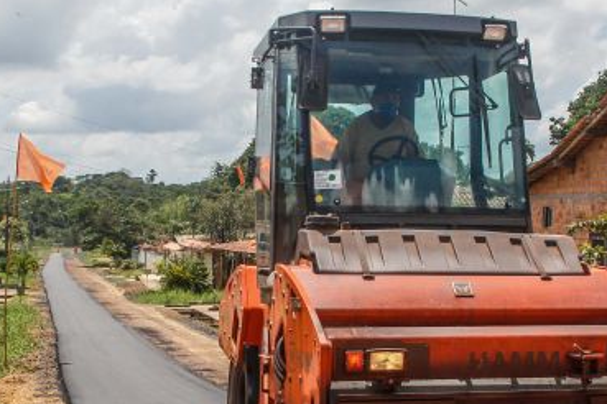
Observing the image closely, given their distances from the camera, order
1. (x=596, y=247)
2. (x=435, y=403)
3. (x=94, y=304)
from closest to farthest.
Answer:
(x=435, y=403) → (x=596, y=247) → (x=94, y=304)

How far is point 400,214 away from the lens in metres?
7.10

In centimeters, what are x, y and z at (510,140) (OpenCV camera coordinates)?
(133, -39, 746)

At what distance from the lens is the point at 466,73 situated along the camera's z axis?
7.59 m

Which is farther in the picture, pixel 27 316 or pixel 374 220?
pixel 27 316

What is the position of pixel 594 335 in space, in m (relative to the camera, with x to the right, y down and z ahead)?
(1.40, 0.65, 5.52)

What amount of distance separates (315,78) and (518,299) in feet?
6.97

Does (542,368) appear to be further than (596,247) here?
No

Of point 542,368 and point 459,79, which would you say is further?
point 459,79

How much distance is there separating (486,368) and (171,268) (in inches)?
1961

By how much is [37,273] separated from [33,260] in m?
27.0

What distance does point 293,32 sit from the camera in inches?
296

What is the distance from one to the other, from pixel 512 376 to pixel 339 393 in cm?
85

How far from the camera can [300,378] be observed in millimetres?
5565

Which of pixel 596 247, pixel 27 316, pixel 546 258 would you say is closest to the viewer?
pixel 546 258

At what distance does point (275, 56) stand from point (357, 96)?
0.74 m

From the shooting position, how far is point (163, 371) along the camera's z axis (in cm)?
2144

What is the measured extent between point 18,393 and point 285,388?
1384cm

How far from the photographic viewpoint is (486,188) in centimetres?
733

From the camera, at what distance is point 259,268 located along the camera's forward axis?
26.0ft

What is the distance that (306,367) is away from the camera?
5.46 m

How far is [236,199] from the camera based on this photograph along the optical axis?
2527 inches

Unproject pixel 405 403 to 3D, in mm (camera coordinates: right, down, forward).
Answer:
(472, 930, 5257)
